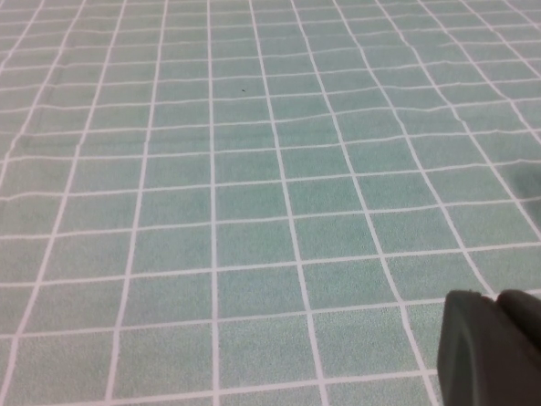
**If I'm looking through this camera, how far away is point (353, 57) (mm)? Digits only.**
509

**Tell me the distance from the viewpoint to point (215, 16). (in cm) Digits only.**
60.1

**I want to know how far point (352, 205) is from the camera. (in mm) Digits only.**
341

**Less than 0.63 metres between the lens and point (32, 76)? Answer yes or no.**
yes

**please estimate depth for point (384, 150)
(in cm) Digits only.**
38.7

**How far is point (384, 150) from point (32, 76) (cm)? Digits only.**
32.1

